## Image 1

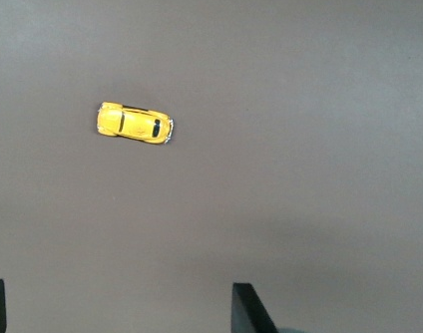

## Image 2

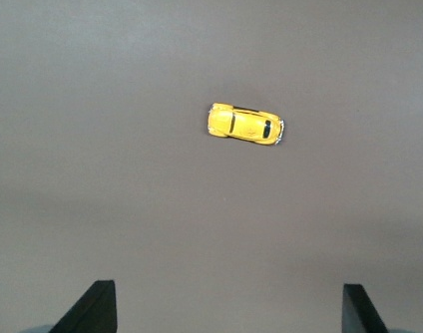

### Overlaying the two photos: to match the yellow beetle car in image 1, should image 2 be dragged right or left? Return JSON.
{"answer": "left"}

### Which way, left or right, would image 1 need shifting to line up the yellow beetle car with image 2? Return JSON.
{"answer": "right"}

